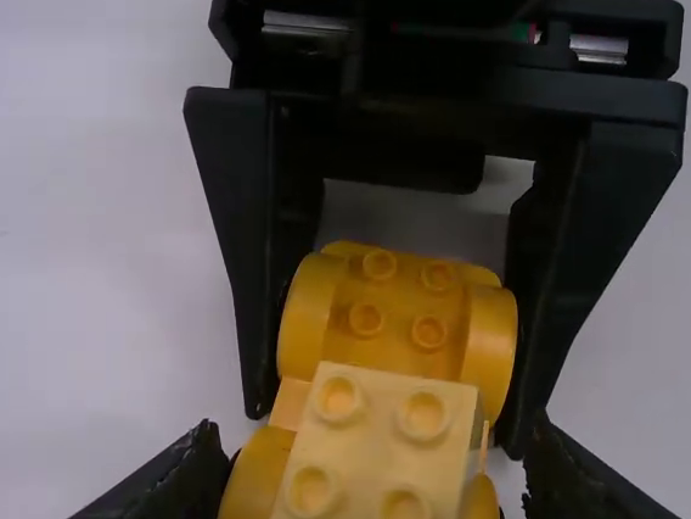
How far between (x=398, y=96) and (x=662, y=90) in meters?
0.05

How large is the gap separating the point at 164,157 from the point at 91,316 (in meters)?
0.06

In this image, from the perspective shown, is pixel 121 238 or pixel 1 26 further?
pixel 1 26

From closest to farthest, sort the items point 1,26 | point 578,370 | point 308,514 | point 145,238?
point 308,514, point 578,370, point 145,238, point 1,26

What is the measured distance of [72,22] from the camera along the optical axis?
8.62 inches

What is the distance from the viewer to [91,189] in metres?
0.17

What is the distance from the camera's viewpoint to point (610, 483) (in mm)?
65

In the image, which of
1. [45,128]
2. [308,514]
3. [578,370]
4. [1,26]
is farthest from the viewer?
[1,26]

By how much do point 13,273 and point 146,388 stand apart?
6.2 cm

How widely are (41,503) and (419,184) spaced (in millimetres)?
137

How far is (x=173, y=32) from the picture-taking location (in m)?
0.21

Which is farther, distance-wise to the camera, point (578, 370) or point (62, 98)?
point (62, 98)

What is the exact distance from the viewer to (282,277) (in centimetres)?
12.1

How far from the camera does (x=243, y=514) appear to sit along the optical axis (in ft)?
0.28

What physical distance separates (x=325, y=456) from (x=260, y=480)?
17mm

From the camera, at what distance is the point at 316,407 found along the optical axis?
0.273 ft

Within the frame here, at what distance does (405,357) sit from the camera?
10.4 centimetres

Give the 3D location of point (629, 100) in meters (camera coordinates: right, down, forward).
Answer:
(0.057, -0.032, 0.093)

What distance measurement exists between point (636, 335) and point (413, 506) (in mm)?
105

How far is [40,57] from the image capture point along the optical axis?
207mm

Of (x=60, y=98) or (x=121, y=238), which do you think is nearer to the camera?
(x=121, y=238)

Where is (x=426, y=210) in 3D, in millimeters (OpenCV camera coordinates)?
(28, -17, 166)

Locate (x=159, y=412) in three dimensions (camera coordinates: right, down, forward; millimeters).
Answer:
(-51, 42, 132)
